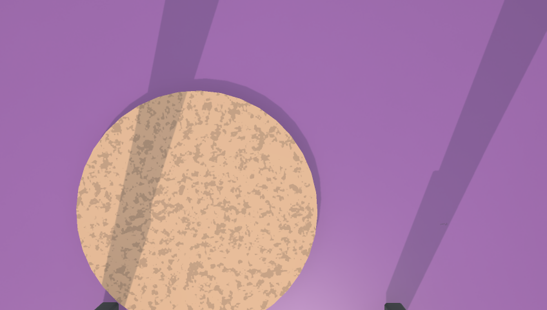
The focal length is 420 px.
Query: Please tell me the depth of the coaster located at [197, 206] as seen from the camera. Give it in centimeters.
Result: Around 15.3 centimeters.
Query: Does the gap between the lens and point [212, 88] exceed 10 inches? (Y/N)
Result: N.
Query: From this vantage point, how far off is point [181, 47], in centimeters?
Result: Around 15.7 centimeters.
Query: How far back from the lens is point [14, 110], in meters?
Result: Around 0.156 meters.
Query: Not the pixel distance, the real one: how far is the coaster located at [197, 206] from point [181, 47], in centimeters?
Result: Around 5.9 centimeters.
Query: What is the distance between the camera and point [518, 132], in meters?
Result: Around 0.158 meters.
